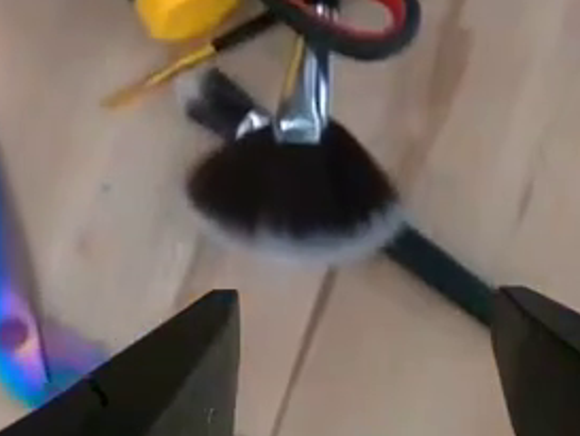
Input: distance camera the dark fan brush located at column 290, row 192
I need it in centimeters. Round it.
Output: The camera is 21 cm from the dark fan brush located at column 290, row 192.
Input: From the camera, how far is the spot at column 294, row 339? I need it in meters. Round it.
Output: 0.23 m, roughly.
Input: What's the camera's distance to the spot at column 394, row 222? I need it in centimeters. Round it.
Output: The camera is 22 cm from the spot at column 394, row 222.
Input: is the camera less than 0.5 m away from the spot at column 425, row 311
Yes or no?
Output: Yes.
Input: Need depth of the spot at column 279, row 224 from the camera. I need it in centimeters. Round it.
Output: About 21 cm from the camera.
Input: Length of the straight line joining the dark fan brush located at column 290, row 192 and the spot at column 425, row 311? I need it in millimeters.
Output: approx 60 mm
